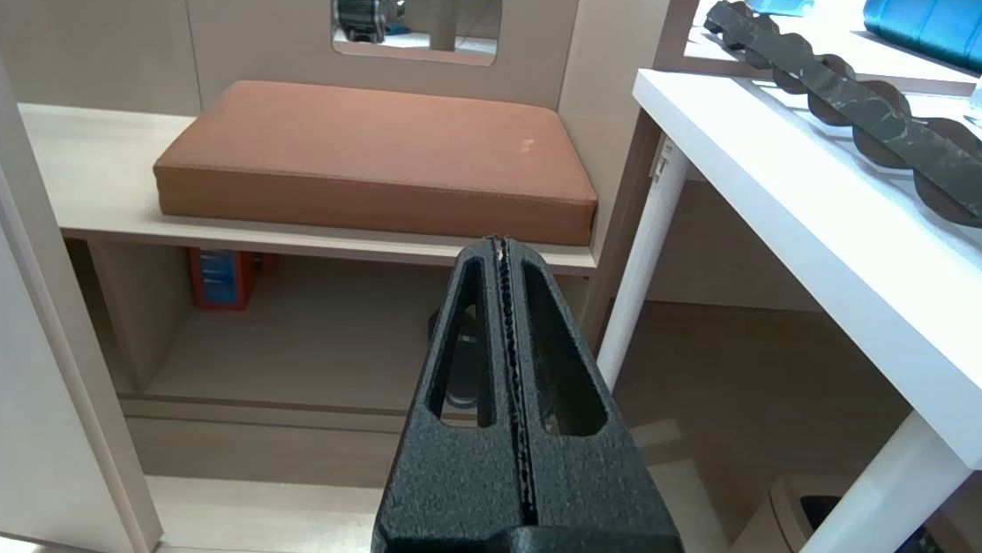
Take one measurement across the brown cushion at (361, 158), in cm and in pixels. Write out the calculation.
True size ≈ 67.9 cm
Endpoints: (172, 144), (585, 175)
Size in the image = √((585 - 172)² + (175 - 144)²) = 414 px
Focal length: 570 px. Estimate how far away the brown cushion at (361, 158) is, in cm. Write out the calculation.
Depth = focal length × true size / size in the image = 570 × 67.9 / 414 = 93.5 cm
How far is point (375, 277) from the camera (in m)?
1.38
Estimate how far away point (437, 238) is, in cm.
92.4
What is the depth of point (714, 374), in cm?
134.8
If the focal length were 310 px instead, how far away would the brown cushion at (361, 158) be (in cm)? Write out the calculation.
Depth = focal length × true size / size in the image = 310 × 67.9 / 414 = 50.8 cm
